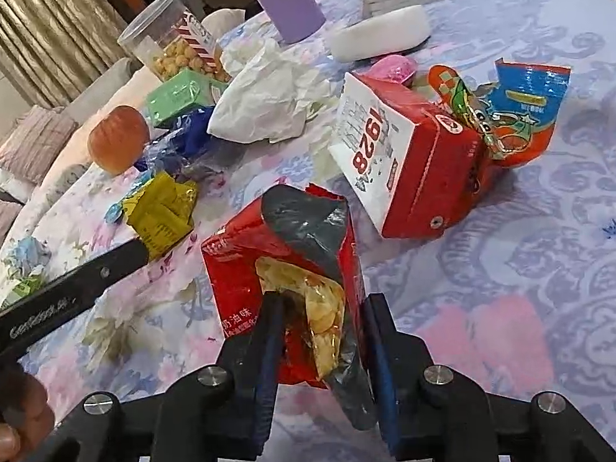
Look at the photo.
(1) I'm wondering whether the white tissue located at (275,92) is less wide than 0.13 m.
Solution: yes
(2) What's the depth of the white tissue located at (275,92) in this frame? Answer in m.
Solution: approx. 0.253 m
